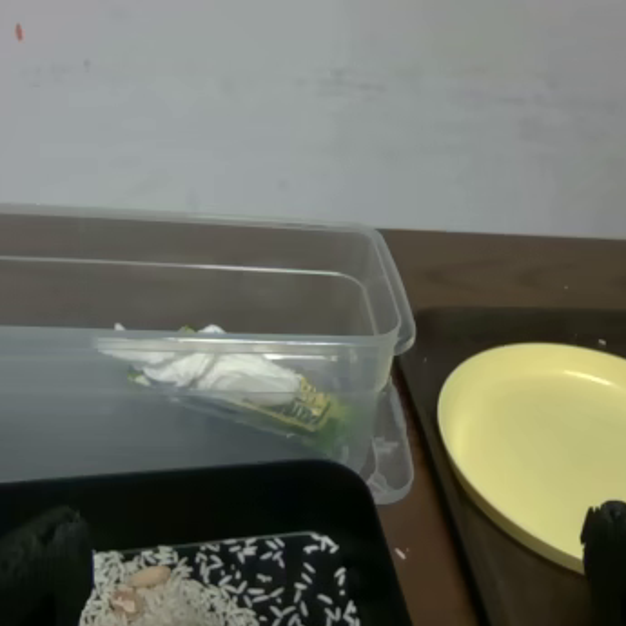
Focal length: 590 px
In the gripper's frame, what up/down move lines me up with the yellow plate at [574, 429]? Go 14.4cm down.
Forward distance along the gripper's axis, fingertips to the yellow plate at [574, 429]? Estimated 22.8cm.
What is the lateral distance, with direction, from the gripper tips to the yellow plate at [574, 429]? 14.7cm to the right, approximately.
